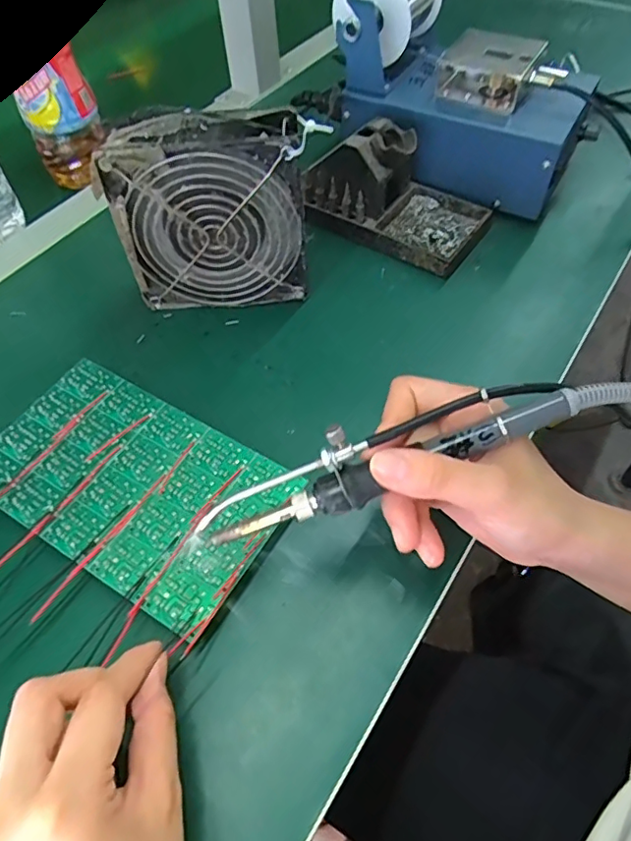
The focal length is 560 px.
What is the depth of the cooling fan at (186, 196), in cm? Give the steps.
Edge pixels: (93, 186), (300, 186)
Physical span ≈ 13.8 cm
Apparent span = 300 − 93 = 207 px
Distance = focal length × physical span / apparent span = 560 × 13.8 / 207 = 37.3 cm
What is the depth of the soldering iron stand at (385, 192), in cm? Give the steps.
Edge pixels: (335, 147), (454, 271)
Physical span ≈ 13.2 cm
Apparent span = √((454 − 335)² + (271 − 147)²) = 172 px
Distance = focal length × physical span / apparent span = 560 × 13.2 / 172 = 43.0 cm
